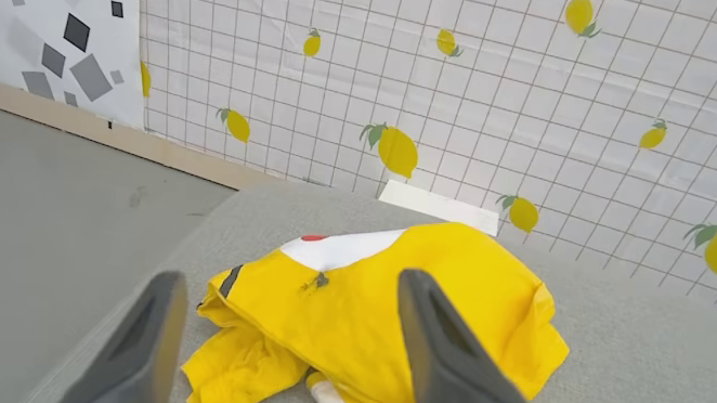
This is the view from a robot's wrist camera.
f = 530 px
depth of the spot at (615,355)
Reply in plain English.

The camera sees the spot at (615,355) at a depth of 39.8cm.

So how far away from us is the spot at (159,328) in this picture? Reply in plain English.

Relative to the camera, the spot at (159,328) sits at a depth of 8.4cm.

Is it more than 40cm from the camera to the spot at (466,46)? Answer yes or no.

yes

